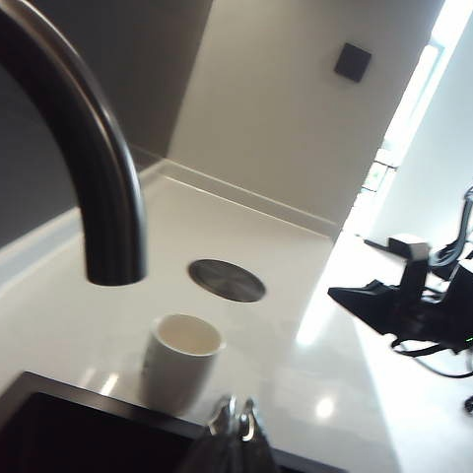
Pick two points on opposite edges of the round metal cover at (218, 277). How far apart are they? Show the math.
Actual size ≈ 16.5 cm
Opposite edges: (187, 267), (265, 293)
Size in the image = √((265 − 187)² + (293 − 267)²) = 82 px
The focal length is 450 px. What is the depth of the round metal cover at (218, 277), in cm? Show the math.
Distance from the camera = focal length × actual size / size in the image = 450 × 16.5 / 82 = 90.5 cm
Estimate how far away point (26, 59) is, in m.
0.14
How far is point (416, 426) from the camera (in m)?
1.98
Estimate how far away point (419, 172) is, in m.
3.81
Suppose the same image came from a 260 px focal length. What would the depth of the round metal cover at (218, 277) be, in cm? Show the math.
Distance from the camera = focal length × actual size / size in the image = 260 × 16.5 / 82 = 52.3 cm
